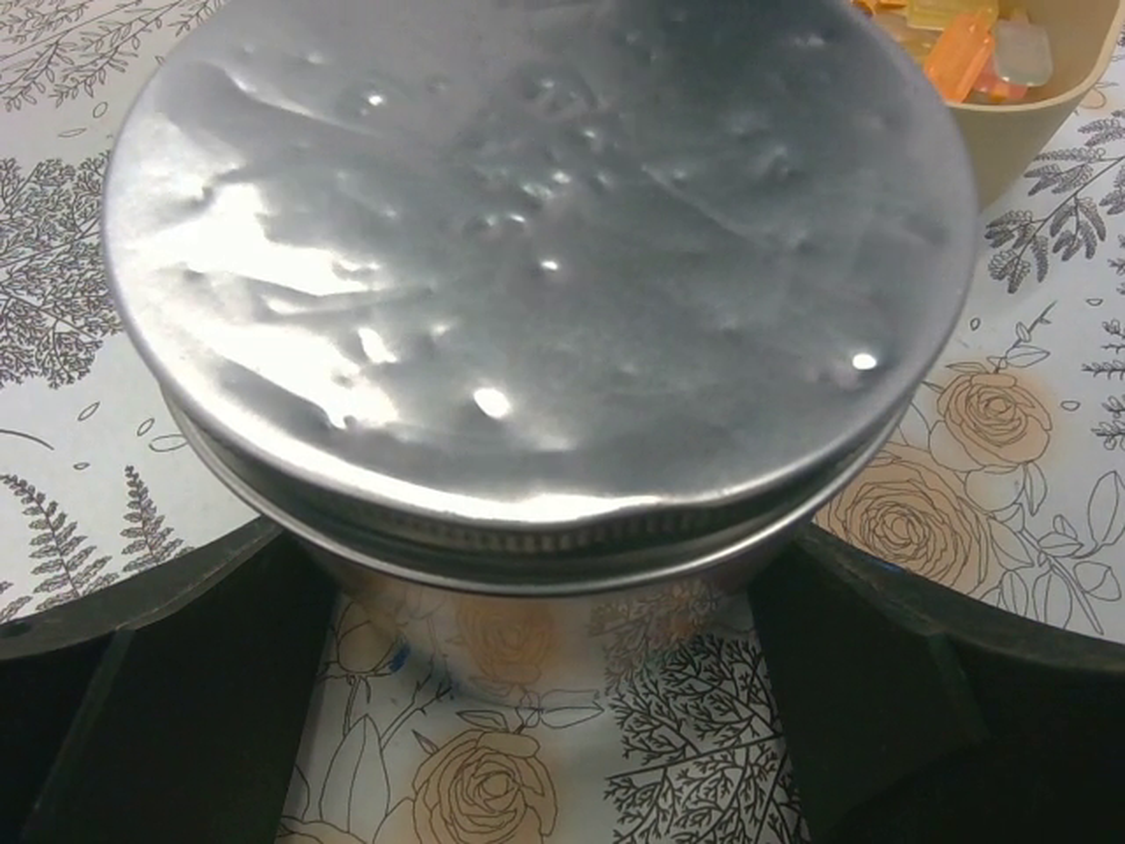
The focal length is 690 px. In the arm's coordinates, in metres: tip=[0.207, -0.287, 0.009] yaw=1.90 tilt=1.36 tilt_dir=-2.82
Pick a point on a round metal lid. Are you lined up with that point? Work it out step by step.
Round metal lid: at (486, 262)
Spot straight below the gripper: (542, 511)
Error right in the image ~ -0.007 m
Error up in the image ~ -0.012 m, after correcting for the viewing angle (in raw pixels, the point is above the landing spot)
Image right, in the arm's axes = (cos(yaw), sin(yaw)) = (cos(1.90), sin(1.90)) = (-0.323, 0.946)
Image up, in the arm's axes = (-sin(yaw), cos(yaw)) = (-0.946, -0.323)
Move = error right * image right + error up * image up = -0.007 * (-0.323, 0.946) + (-0.012) * (-0.946, -0.323) = (0.014, -0.003) m
Goal = tip + move = (0.207, -0.287) + (0.014, -0.003) = (0.221, -0.290) m
Distance to move = sqrt(0.014**2 + (-0.003)**2) = 0.014 m
Lined up (within 0.02 m)? 0.014 < 0.02, so yes
